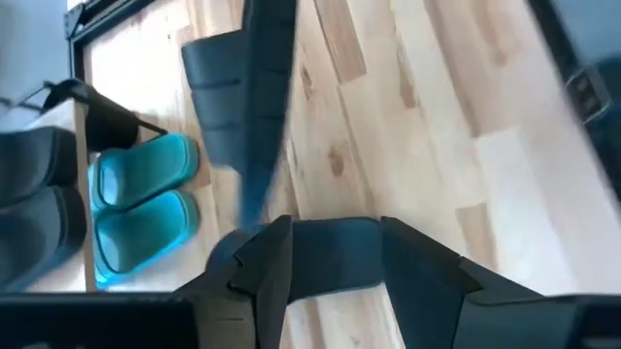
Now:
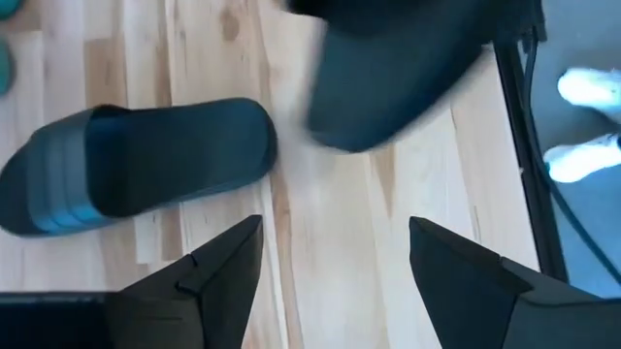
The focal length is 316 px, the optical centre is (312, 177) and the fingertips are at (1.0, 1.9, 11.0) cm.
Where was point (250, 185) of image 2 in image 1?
[371, 288]
